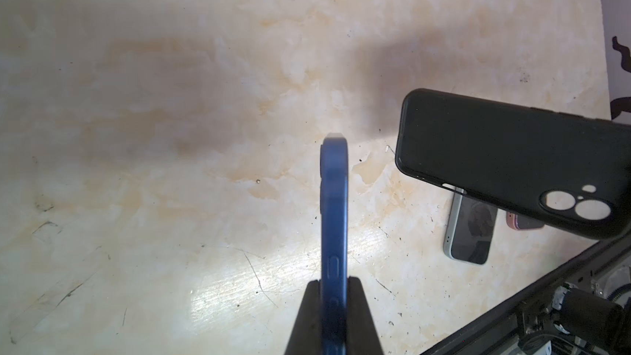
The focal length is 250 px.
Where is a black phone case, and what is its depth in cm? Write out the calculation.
Pixel: (457, 134)
Opposite edges: (521, 215), (544, 110)
Size in pixels = √((544 - 521)² + (215 - 110)²) = 107 px
True size ≈ 7.4 cm
Depth = focal length · true size / size in pixels = 250 · 7.4 / 107 = 17.3 cm
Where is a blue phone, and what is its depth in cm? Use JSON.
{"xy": [335, 147], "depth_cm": 7.1}
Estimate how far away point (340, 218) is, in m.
0.069
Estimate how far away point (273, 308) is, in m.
0.228
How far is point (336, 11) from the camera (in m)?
0.255
